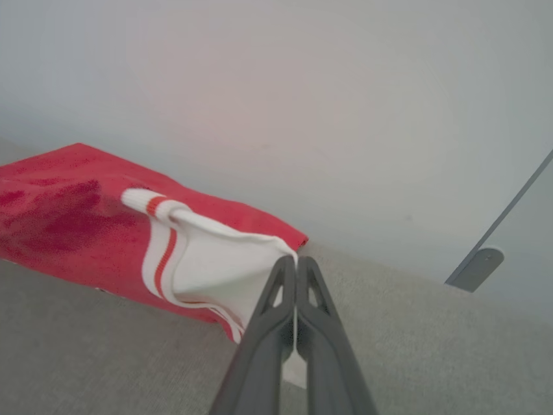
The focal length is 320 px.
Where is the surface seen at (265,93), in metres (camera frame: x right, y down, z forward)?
(-0.013, -0.135, 0.379)

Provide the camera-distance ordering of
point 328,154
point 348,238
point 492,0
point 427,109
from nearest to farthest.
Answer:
point 492,0 < point 427,109 < point 328,154 < point 348,238

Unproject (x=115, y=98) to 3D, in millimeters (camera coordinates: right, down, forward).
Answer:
(-218, -148, 440)

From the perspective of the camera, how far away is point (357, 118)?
0.37 meters

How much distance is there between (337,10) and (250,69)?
112mm

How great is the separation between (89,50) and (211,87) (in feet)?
0.54

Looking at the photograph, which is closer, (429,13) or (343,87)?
(429,13)

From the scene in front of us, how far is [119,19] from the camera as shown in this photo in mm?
368

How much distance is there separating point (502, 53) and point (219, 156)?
0.35 m

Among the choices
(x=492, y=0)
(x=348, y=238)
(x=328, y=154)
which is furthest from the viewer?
(x=348, y=238)

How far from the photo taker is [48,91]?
0.46 m

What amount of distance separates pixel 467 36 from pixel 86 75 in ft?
1.49

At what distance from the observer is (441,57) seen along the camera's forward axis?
0.31 metres

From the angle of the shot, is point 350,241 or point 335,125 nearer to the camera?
point 335,125

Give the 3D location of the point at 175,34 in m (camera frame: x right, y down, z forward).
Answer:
(-0.114, -0.195, 0.363)

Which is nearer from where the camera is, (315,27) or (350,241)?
(315,27)

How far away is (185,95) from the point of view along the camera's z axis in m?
0.41

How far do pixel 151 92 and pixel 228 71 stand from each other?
11.6 centimetres

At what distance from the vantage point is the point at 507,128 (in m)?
0.33

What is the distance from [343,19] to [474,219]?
30.1 centimetres

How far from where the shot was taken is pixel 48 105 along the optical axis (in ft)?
1.57

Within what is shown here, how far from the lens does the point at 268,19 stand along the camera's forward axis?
327 mm

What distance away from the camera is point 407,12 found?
0.29 meters
